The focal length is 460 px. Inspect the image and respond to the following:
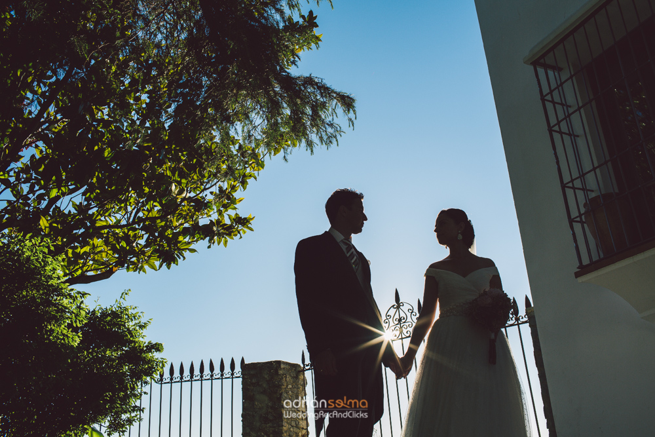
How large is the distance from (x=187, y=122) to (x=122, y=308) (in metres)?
2.73

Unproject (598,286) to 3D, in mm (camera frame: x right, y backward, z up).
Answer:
(2103, -3609, -529)

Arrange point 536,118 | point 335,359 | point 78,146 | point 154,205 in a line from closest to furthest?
point 335,359 < point 536,118 < point 78,146 < point 154,205

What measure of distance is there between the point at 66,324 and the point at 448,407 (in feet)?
11.5

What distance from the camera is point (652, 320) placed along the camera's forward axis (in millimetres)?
3135

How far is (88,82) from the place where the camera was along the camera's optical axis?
495 centimetres

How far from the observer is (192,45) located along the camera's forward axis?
4.47 m

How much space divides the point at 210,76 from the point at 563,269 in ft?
11.9

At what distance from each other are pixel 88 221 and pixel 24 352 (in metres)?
2.16

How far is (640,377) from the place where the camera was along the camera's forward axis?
325cm

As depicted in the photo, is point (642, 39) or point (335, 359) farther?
point (642, 39)

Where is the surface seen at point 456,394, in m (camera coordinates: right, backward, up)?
(0.94, -3.38, -1.28)

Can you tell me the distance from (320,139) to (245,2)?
1.49 metres

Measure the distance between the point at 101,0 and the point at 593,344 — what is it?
16.8ft

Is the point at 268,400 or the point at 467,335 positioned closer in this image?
the point at 467,335

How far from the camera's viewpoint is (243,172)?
658 cm

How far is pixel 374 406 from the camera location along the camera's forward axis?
3.02 m

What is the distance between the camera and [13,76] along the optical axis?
5336mm

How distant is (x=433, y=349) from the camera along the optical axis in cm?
368

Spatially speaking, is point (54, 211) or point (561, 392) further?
point (54, 211)

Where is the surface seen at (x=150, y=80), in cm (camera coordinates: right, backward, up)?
(-206, -539, 160)

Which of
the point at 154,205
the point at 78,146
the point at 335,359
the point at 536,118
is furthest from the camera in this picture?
the point at 154,205

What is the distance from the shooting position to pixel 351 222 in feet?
11.7
